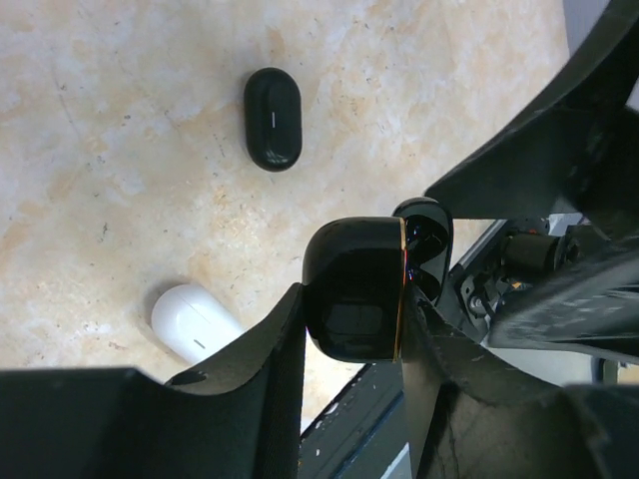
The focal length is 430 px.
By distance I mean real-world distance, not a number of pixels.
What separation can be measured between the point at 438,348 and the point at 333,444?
0.34 m

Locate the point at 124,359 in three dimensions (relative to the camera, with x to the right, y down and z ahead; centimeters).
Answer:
(-11.9, 7.4, 27.4)

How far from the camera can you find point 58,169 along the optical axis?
238 millimetres

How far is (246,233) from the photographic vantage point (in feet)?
1.01

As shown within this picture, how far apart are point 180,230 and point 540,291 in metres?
0.23

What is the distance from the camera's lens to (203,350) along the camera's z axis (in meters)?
0.28

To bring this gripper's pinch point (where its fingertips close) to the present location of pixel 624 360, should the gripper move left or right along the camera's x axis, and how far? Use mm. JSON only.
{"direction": "right", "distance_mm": 81}

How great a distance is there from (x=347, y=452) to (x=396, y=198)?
9.56 inches

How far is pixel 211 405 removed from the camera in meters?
0.04

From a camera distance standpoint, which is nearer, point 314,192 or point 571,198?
point 571,198

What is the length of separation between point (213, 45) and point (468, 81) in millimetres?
273

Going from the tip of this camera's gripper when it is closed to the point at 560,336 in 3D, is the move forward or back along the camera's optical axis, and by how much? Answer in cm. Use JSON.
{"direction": "back", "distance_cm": 2.6}

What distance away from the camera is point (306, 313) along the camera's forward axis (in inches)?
5.11

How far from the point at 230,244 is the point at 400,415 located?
26.5 cm

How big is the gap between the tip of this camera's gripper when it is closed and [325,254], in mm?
31

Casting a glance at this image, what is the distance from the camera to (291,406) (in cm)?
8.9

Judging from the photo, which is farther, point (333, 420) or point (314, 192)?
point (333, 420)

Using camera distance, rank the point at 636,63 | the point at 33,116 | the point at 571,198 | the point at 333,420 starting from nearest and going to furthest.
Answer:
the point at 636,63, the point at 571,198, the point at 33,116, the point at 333,420

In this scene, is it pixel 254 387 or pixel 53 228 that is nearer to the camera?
pixel 254 387

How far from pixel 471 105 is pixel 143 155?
33.2cm

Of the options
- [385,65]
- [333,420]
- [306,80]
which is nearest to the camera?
[306,80]

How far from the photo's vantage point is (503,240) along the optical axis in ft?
1.63

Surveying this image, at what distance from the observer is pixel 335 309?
0.13m

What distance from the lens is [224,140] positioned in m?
0.29

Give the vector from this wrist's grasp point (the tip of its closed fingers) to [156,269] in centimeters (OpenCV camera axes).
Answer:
(-11.3, 0.0, 12.8)

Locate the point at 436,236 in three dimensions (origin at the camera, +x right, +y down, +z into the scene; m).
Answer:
(0.040, -0.001, 0.142)

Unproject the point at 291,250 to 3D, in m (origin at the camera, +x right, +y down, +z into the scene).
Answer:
(-0.021, 0.009, 0.334)
